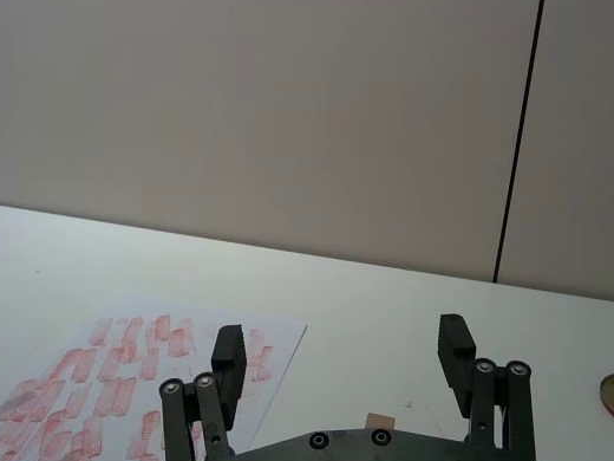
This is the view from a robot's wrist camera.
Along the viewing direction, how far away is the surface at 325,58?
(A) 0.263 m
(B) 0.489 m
B
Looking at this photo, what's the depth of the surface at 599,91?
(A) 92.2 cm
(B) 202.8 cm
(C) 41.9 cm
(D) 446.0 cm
C
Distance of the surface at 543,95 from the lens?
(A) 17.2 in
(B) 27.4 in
A
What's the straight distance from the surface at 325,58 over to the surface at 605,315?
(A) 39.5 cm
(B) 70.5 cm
A
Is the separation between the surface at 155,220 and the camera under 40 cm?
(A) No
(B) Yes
A
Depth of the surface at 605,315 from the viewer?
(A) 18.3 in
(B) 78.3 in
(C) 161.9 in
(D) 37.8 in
A
